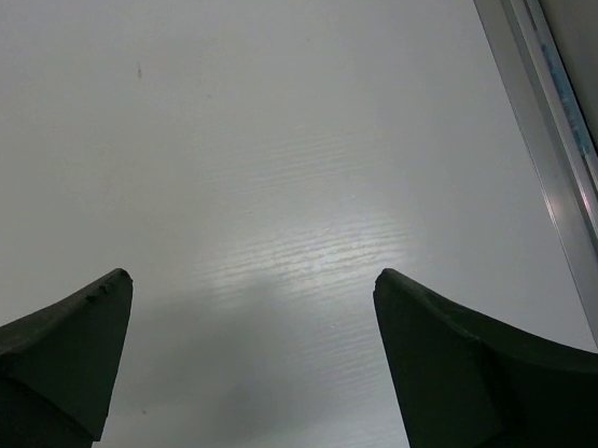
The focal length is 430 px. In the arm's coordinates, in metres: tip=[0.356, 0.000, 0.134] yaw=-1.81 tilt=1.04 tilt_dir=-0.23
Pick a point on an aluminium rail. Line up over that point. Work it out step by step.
Aluminium rail: at (544, 136)
Where the gripper would land: (258, 290)
Gap right in the picture ≈ 0.218 m
Gap up in the picture ≈ 0.114 m
Picture right, in the arm's axes = (cos(yaw), sin(yaw)) = (cos(-1.81), sin(-1.81)) = (-0.237, -0.972)
Picture up, in the arm's axes = (-sin(yaw), cos(yaw)) = (0.972, -0.237)
Move = gap right × picture right + gap up × picture up = 0.218 × (-0.237, -0.972) + 0.114 × (0.972, -0.237) = (0.059, -0.239) m
Goal = tip + move = (0.356, 0.000) + (0.059, -0.239) = (0.415, -0.239) m
Length of the move = √(0.059² + (-0.239)²) = 0.246 m
Lined up before the move (within 0.02 m)? 0.246 ≥ 0.02, so no
